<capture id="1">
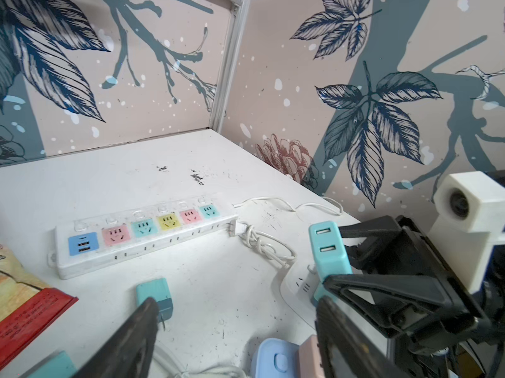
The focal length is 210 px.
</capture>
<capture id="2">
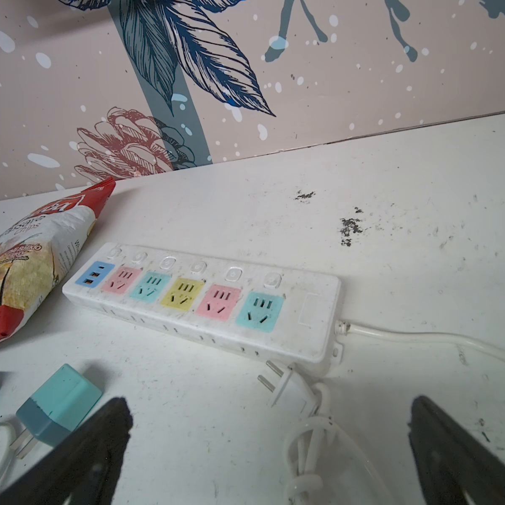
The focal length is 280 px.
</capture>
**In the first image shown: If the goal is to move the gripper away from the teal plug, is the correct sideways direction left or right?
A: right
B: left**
B: left

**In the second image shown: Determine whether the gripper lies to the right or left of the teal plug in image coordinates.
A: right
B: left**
A: right

